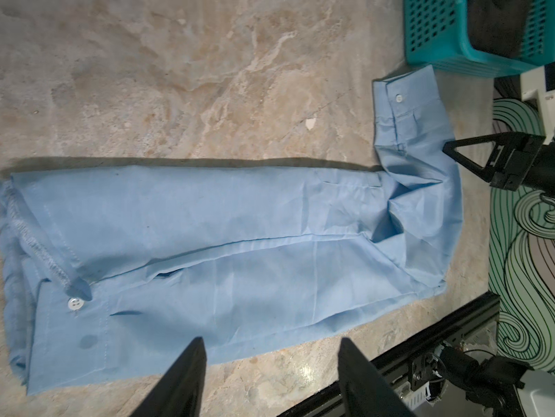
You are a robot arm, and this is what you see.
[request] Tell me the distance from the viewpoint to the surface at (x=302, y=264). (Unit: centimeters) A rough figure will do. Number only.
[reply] 32
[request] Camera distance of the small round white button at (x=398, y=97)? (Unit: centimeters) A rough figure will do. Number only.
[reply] 40
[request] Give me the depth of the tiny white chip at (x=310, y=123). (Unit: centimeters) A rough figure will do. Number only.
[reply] 34
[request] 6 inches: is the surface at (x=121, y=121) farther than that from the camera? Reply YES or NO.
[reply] YES.
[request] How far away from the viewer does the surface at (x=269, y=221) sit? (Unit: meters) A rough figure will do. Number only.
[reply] 0.30
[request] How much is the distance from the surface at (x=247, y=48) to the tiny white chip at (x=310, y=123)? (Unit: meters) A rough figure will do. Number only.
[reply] 0.12
